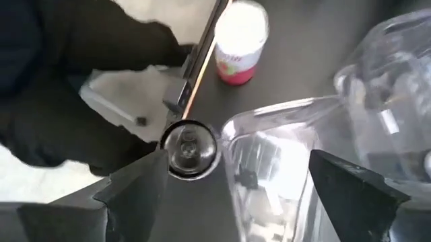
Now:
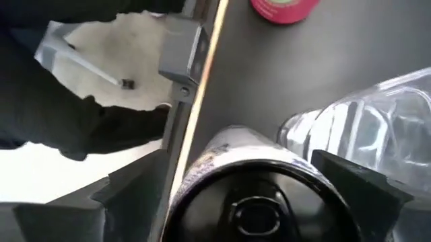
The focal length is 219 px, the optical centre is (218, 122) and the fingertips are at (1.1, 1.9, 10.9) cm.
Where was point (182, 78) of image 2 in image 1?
[174, 107]
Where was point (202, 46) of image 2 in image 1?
[187, 92]
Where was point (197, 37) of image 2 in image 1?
[184, 86]
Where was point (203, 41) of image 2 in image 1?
[188, 89]
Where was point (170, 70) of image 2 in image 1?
[169, 101]
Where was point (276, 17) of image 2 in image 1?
[232, 81]
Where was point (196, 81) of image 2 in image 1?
[182, 108]
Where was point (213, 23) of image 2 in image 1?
[195, 81]
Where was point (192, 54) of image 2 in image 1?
[181, 94]
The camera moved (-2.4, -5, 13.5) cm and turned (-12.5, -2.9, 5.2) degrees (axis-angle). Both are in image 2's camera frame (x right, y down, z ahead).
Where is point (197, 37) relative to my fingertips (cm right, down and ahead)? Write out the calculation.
Same point in image 1: (184, 86)
Lens distortion: small
Without the rotation = (184, 86) rotated by (12.5, 2.9, -5.2) degrees = (188, 38)
Shift in x = 188 - 197 = -9 px, too small to triangulate
Depth ≈ 13.3 cm
Right of the camera = (x - centre x) × depth / focal length = (197 - 218) × 13.3 / 219 = -1.3 cm
Down from the camera = (y - centre y) × depth / focal length = (37 - 122) × 13.3 / 219 = -5.2 cm
From the fingertips = (right, down, depth) - fingertips = (-1.3, -5.2, 13.3) - (1.1, 1.9, 10.9) = (-2.4, -7.1, 2.4) cm
If I closed now, would that point be between the fingertips? no
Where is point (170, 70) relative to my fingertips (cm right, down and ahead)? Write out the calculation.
Same point in image 1: (169, 101)
Lens distortion: small
Without the rotation = (169, 101) rotated by (12.5, 2.9, -5.2) degrees = (175, 56)
Shift in y = 56 - 70 = -14 px
Pixels from centre = 56 - 122 = -66 px
Depth = (focal length × move down - pixels from centre × move ahead) / shift = (219 × (-5) - (-66) × 13.5) / (-14) = (-1095 - (-891)) / (-14) = -204 / (-14) = 14.6 cm
Right of the camera = (x - centre x) × depth / focal length = (170 - 218) × 14.6 / 219 = -3.2 cm
Down from the camera = (y - centre y) × depth / focal length = (70 - 122) × 14.6 / 219 = -3.5 cm
From the fingertips = (right, down, depth) - fingertips = (-3.2, -3.5, 14.6) - (1.1, 1.9, 10.9) = (-4.3, -5.4, 3.7) cm
If I closed now, would that point be between the fingertips? no
